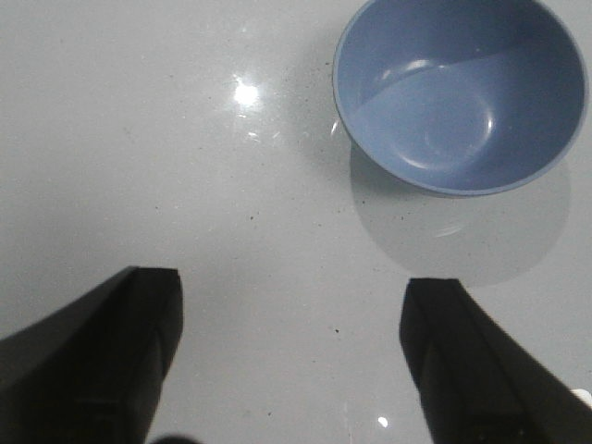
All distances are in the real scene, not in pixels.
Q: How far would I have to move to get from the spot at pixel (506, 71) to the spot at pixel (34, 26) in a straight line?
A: 13.1 in
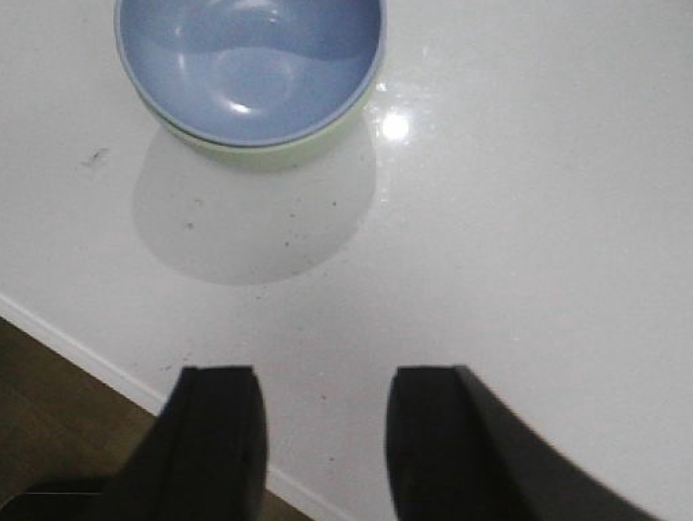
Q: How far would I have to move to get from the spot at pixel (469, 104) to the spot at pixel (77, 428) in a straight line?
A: 35.3 in
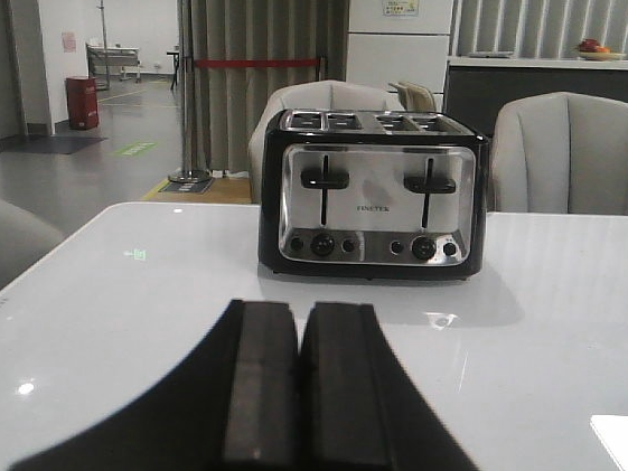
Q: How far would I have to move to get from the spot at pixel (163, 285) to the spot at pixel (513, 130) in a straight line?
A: 41.6 in
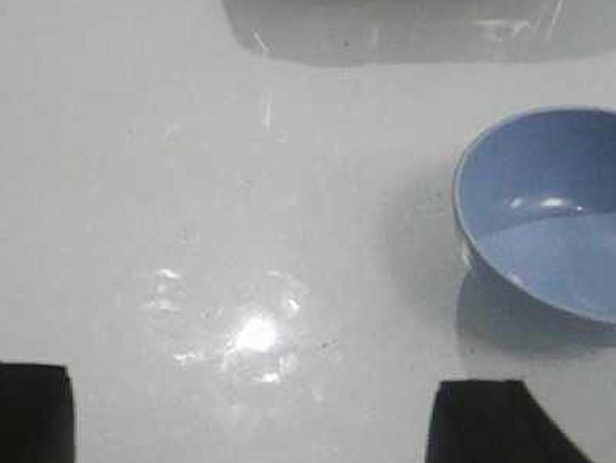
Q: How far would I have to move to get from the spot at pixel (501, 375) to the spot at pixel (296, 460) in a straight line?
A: 4.2 in
